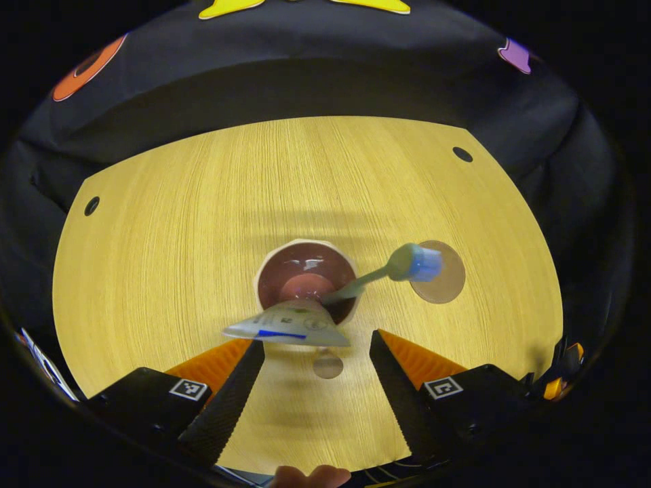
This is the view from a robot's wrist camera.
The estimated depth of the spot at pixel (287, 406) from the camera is 18.8 cm.
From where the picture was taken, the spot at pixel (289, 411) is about 18.5 cm away.
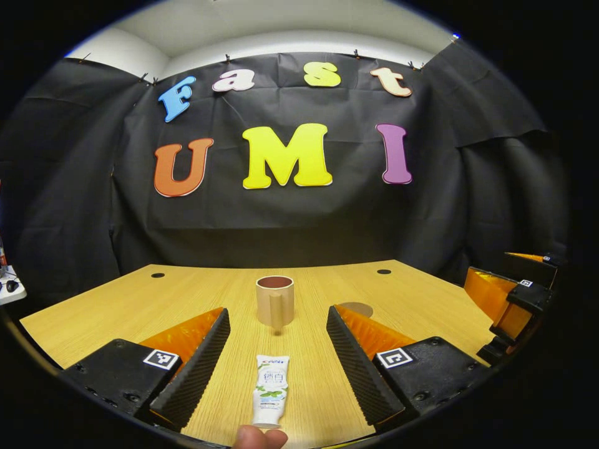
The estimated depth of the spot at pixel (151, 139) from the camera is 67.6 cm.
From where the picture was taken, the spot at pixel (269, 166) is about 71.9 cm away.
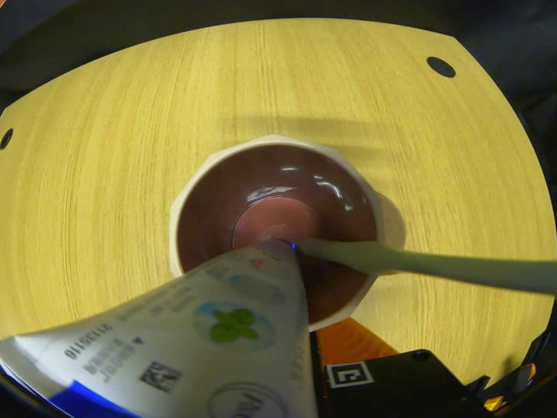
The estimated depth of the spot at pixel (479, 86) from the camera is 31.2 cm.
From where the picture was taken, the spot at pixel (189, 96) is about 31.8 cm away.
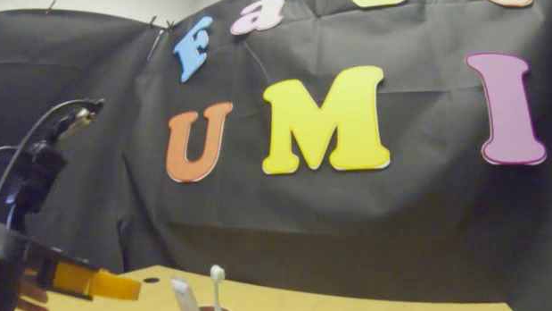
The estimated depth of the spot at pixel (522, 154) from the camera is 45.0 cm.
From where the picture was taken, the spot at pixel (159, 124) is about 122.5 cm away.
